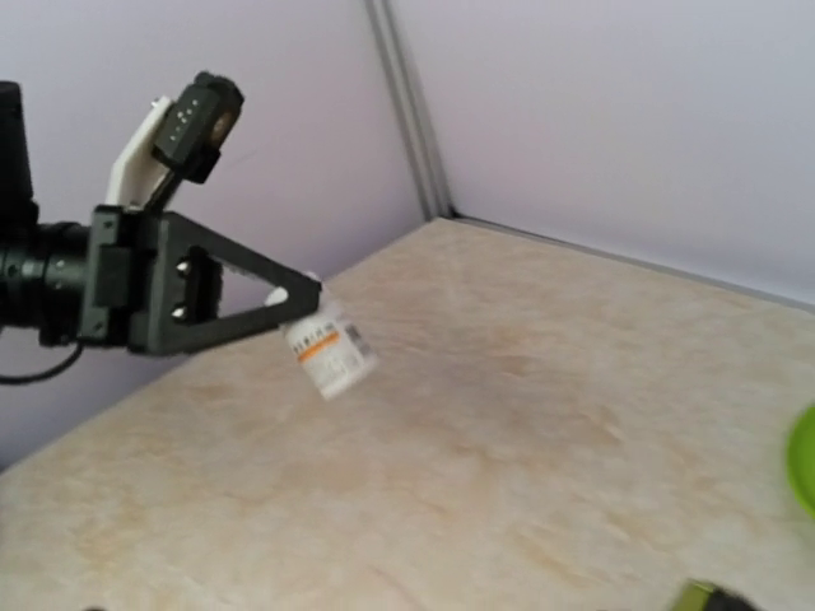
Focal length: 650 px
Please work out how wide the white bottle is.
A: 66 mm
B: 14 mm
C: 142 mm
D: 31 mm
D
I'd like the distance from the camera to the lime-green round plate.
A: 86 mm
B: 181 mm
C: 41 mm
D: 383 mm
D
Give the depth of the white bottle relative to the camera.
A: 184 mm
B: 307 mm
B
